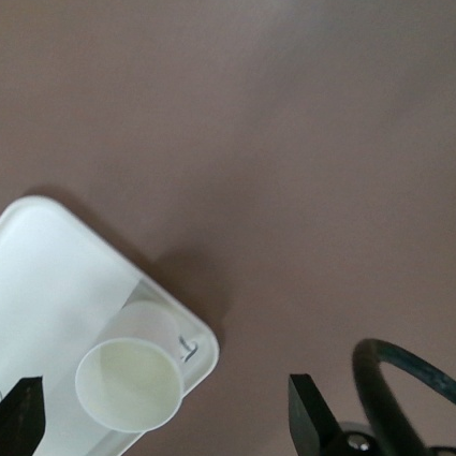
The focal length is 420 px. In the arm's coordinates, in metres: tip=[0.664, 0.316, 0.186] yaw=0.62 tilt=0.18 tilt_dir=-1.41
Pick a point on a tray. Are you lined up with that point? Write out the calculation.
Tray: at (9, 282)
Spot straight below the gripper: (195, 240)
Offset right in the picture ≈ -0.161 m
Offset up in the picture ≈ -0.036 m
Picture right, in the arm's axes = (cos(yaw), sin(yaw)) = (cos(0.62), sin(0.62)) = (0.814, 0.581)
Picture up, in the arm's axes = (-sin(yaw), cos(yaw)) = (-0.581, 0.814)
Move = offset right × picture right + offset up × picture up = -0.161 × (0.814, 0.581) + (-0.036) × (-0.581, 0.814) = (-0.110, -0.123) m
New position = tip + move = (0.664, 0.316) + (-0.110, -0.123) = (0.554, 0.193) m
Length of the move = √((-0.110)² + (-0.123)²) = 0.165 m
Lined up (within 0.02 m)? 0.165 ≥ 0.02, so no
